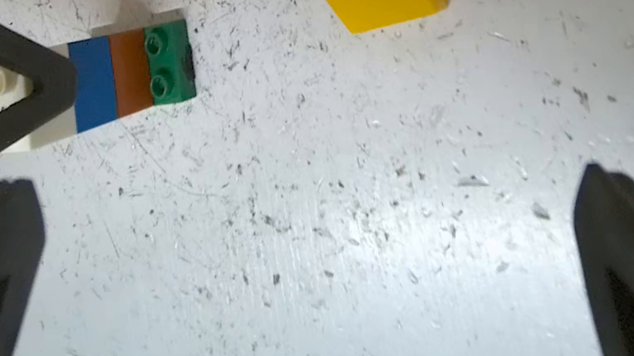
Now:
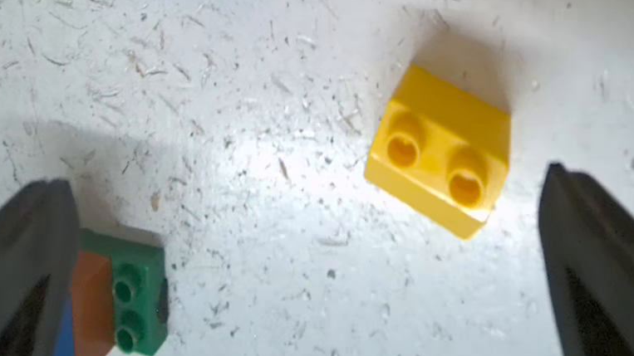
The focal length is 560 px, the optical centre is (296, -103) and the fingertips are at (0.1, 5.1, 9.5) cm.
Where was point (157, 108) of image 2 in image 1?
out of view
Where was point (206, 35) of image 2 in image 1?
out of view
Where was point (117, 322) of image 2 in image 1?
[152, 75]
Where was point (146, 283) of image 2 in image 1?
[172, 41]
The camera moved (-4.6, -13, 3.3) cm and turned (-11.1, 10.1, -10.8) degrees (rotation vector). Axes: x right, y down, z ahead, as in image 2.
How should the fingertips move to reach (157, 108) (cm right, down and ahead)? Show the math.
Match in image 1: out of view, so can't triangulate
Depth ~ 20.2 cm
Right of the camera ~ -5.0 cm
Down from the camera ~ 7.1 cm
From the fingertips = (right, down, depth) - fingertips = (-5.0, 7.1, 20.2) - (0.1, 5.1, 9.5) = (-5.1, 2.0, 10.7) cm
Between the fingers? no
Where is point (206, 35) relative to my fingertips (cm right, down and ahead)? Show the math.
Match in image 1: out of view, so can't triangulate
Depth ~ 19.3 cm
Right of the camera ~ -3.1 cm
Down from the camera ~ 4.4 cm
From the fingertips = (right, down, depth) - fingertips = (-3.1, 4.4, 19.3) - (0.1, 5.1, 9.5) = (-3.2, -0.7, 9.8) cm
Between the fingers? no
